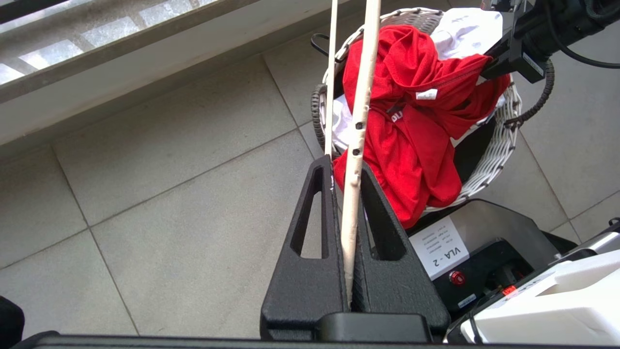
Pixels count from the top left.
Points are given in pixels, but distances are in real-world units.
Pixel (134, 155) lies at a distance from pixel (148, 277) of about thirty-two centimetres.
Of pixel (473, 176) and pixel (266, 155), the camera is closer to pixel (473, 176).
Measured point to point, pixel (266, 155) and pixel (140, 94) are thirty-five centimetres apart.
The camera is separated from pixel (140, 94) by eighty-one centimetres.
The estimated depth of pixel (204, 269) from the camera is eighty-three centimetres.
